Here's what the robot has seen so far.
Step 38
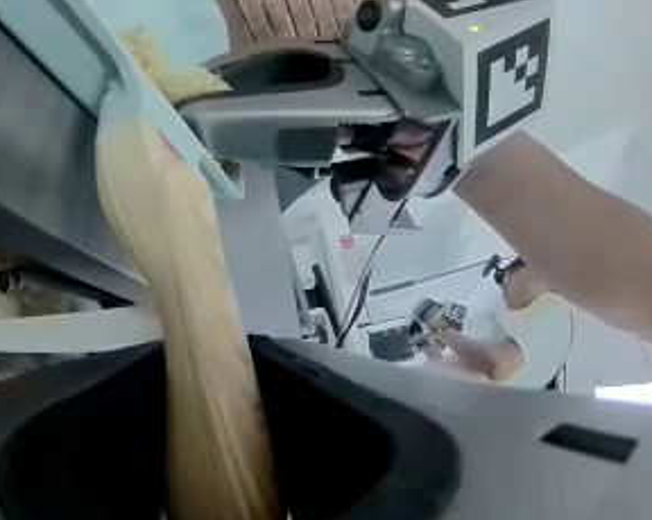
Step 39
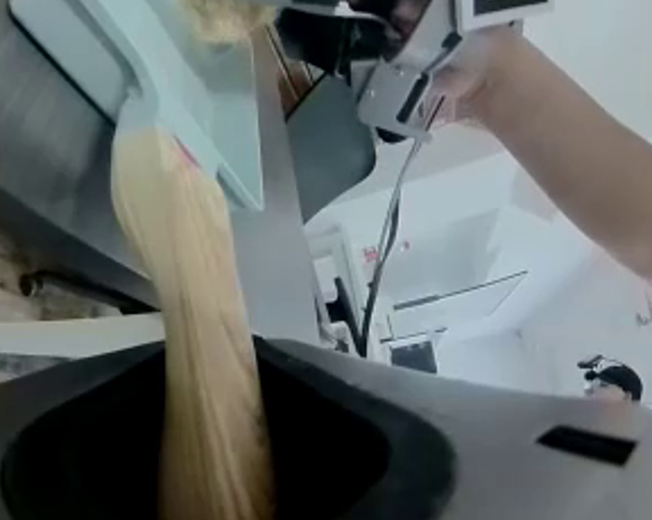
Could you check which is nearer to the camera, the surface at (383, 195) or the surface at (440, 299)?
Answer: It's the surface at (383, 195).
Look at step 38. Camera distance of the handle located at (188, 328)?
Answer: Estimated at 3.4 inches.
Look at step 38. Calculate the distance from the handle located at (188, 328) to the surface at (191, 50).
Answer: That's roughly 9.7 inches.
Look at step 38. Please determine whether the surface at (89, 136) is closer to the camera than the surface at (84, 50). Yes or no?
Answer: No
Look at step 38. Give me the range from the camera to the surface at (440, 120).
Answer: Maybe 5.8 inches.
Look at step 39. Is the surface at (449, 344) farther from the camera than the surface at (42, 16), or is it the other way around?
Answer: That's the surface at (449, 344).
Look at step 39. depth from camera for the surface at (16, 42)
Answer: The camera is 2.4 inches from the surface at (16, 42).
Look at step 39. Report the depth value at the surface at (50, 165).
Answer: The camera is 3.1 inches from the surface at (50, 165).
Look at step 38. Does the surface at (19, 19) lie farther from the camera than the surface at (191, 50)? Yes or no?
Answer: No
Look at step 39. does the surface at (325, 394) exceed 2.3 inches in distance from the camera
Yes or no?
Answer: Yes
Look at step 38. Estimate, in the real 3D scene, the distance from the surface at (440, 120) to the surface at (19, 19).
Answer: Just about 6.6 inches.
